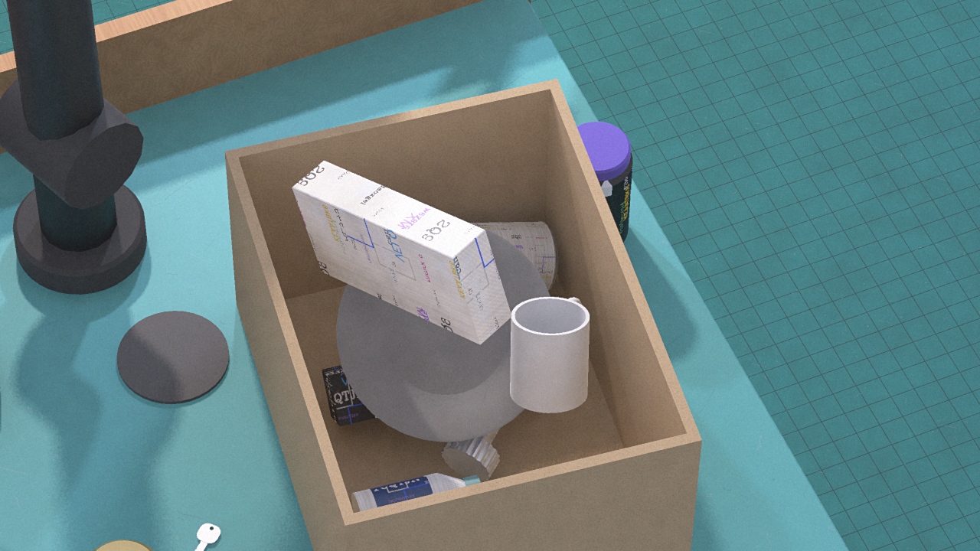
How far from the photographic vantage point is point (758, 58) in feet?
14.51

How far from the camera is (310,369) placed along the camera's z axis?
10.537 ft

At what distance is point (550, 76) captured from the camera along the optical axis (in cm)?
342.7

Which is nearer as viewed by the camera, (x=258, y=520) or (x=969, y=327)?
(x=258, y=520)

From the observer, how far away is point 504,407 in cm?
310.0

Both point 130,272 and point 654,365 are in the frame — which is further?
point 130,272

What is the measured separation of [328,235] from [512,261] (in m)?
0.17

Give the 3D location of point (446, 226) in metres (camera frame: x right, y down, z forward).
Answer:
(-0.036, -0.041, 2.944)

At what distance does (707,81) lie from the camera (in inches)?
173.23

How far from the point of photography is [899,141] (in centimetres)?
434.6

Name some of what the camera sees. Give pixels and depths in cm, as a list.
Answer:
- mug (549, 354): 301.4 cm
- box (403, 252): 296.6 cm

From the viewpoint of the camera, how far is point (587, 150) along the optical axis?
3211 millimetres

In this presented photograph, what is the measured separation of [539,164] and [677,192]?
1098 millimetres

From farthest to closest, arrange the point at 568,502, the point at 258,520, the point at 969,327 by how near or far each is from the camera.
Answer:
the point at 969,327 → the point at 258,520 → the point at 568,502

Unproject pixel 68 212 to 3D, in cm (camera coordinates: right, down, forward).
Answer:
(-37.7, -5.7, 320.3)

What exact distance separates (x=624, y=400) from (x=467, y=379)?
0.453 ft

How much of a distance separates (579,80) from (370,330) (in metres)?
1.34

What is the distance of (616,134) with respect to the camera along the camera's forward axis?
3223 mm
